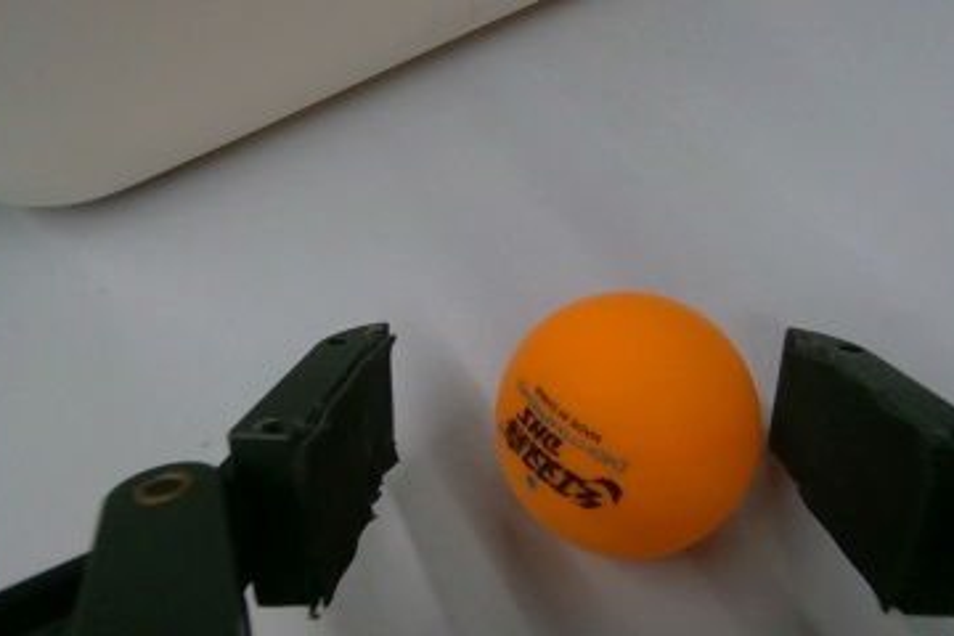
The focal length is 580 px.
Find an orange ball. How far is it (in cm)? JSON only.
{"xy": [629, 420], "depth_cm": 7.3}
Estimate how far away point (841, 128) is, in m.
0.149
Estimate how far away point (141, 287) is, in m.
0.134
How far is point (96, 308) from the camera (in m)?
0.132
